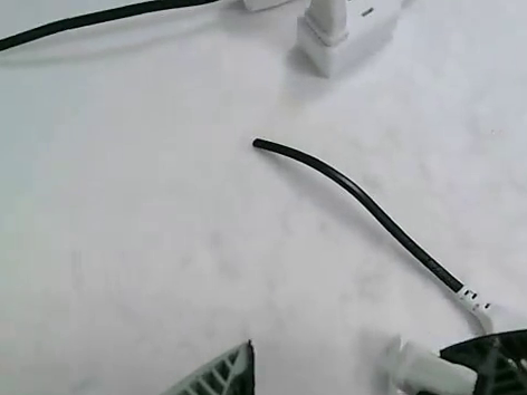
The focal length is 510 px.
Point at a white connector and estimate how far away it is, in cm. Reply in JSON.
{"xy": [342, 32], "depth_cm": 22.8}
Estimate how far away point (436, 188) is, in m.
0.227
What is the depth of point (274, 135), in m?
0.232
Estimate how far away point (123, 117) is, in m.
0.235
